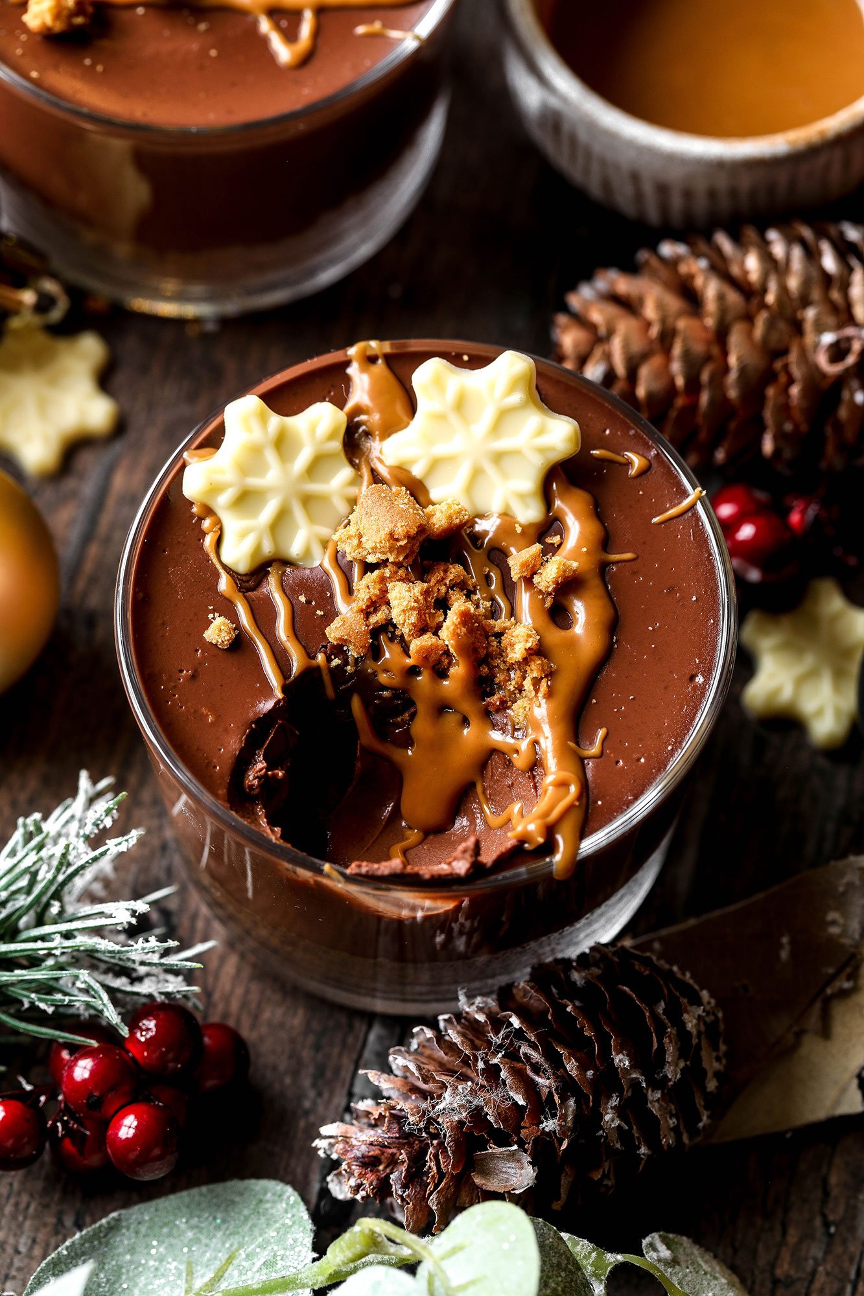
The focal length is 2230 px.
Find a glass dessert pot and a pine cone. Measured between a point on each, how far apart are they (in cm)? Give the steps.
Glass dessert pot: at (525, 885), depth ≈ 29.0 cm
Pine cone: at (537, 1090), depth ≈ 29.7 cm
Gap in the image plane ≈ 2.8 cm
Depth gap = 29.7 - 29.0 = 0.7 cm
Total distance = sqrt(gap in the image plane^2 + depth gap^2) = sqrt(2.8^2 + 0.7^2) = 2.9 cm
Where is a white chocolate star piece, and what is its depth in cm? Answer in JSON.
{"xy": [483, 437], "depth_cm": 30.6}
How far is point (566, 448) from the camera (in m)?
0.306
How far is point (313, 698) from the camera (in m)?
0.304
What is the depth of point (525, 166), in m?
0.395
